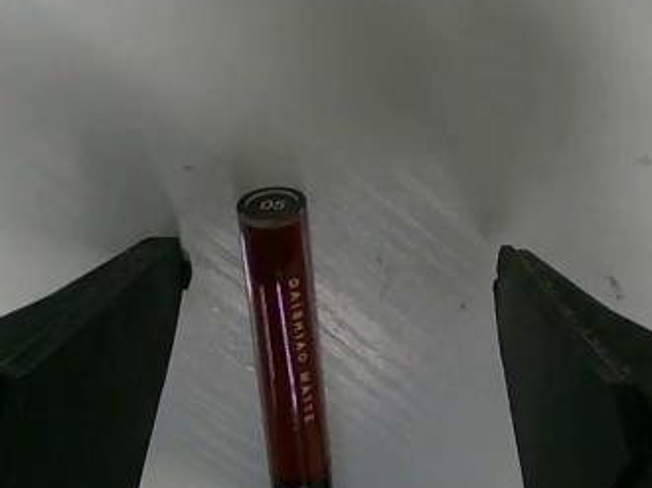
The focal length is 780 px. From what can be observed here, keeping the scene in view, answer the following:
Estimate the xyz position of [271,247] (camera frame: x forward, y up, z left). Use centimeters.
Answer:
(14.3, -0.1, 1.0)

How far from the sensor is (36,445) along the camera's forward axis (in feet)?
0.30

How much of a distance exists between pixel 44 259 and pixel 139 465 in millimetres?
45

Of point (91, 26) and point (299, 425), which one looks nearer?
point (91, 26)

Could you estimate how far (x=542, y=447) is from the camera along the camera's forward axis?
110 millimetres

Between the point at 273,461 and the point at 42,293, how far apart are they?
5.9cm

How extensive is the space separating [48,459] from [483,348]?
4.01 inches

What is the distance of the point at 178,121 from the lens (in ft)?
0.46

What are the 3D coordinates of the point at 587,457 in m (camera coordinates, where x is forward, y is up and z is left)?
(0.088, -0.024, -0.029)

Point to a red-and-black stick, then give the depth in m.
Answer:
[287,374], 0.158 m

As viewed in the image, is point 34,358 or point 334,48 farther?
point 334,48

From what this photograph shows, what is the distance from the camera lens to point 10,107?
136 millimetres

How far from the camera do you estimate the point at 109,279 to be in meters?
0.12

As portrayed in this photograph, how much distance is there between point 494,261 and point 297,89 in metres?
0.06

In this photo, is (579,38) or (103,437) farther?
(579,38)

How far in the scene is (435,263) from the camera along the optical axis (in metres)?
0.16

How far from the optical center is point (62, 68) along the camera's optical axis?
0.13 m

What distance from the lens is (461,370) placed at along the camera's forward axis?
174 mm
